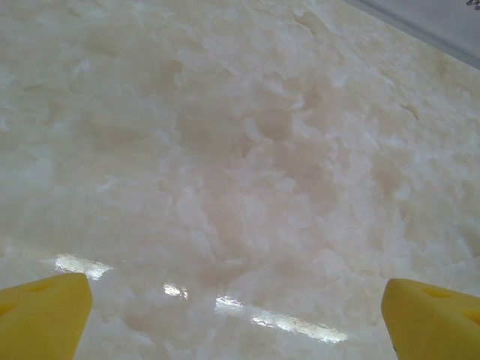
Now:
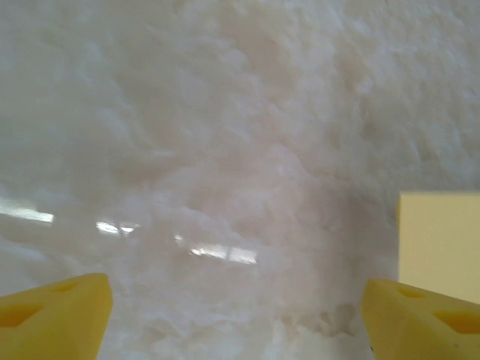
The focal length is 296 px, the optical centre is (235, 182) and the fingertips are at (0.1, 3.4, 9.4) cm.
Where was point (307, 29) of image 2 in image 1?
[345, 152]
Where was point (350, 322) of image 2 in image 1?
out of view
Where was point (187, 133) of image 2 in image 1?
[251, 245]
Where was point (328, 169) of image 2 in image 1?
[372, 269]
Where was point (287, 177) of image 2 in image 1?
[335, 277]
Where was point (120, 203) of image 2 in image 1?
[202, 300]
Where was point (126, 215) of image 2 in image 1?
[206, 311]
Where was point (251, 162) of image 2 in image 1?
[303, 266]
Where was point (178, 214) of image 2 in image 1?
[245, 311]
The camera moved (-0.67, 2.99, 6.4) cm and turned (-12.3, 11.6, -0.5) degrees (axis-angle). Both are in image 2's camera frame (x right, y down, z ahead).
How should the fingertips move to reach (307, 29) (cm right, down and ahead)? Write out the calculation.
Same point in image 1: (345, 152)
Lens distortion: small
Corrected for the turn = (345, 152) rotated by (12.3, -11.6, 0.5) degrees = (284, 89)
Disparity in y = 89 - 29 = 60 px
Pixels from centre = 89 - 182 = -93 px
Depth = (focal length * move down - pixels from centre * move ahead) / disparity = (296 * 2.99 - (-93) * 6.4) / 60 = (885.04 - (-595.2)) / 60 = 1480.24 / 60 = 24.7 cm
Right of the camera ≈ 6.1 cm
Down from the camera ≈ -12.9 cm
From the fingertips = (right, down, depth) - fingertips = (6.1, -12.9, 24.7) - (0.1, 3.4, 9.4) = (6.0, -16.3, 15.3) cm
Would the fingertips close on that exact spot? no
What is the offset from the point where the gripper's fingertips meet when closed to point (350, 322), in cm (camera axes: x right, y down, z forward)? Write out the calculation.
Same point in image 1: out of view, so can't triangulate
Depth by eye ≈ 24.6 cm
Right of the camera ≈ 9.7 cm
Down from the camera ≈ 11.7 cm
From the fingertips = (right, down, depth) - fingertips = (9.7, 11.7, 24.6) - (0.1, 3.4, 9.4) = (9.6, 8.3, 15.2) cm
Would the fingertips close on that exact spot? no
